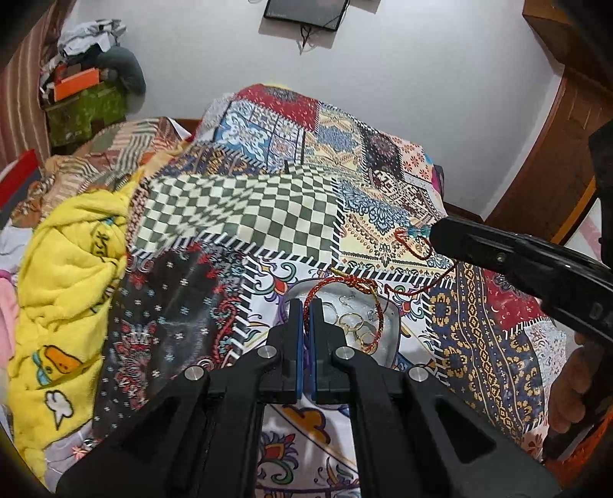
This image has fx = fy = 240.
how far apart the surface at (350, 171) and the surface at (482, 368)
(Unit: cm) 51.1 centimetres
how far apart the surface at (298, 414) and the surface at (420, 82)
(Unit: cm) 164.6 centimetres
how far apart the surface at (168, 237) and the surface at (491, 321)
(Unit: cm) 44.3 centimetres
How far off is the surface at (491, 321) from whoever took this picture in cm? 25.9 centimetres
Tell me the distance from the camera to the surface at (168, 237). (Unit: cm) 22.0 centimetres
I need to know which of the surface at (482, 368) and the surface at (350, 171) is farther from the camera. the surface at (350, 171)
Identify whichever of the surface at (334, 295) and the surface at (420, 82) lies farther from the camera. the surface at (420, 82)
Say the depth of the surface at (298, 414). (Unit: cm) 13.6 centimetres
